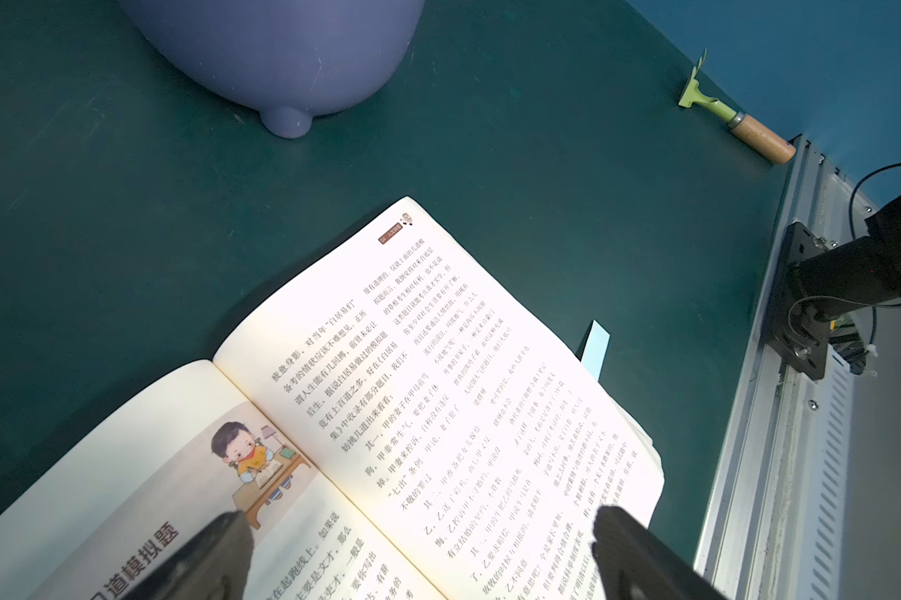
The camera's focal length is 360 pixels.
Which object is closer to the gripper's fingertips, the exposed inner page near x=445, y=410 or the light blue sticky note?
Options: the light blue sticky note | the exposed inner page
the exposed inner page
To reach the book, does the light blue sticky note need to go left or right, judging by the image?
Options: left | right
left
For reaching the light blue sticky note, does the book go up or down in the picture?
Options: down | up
up
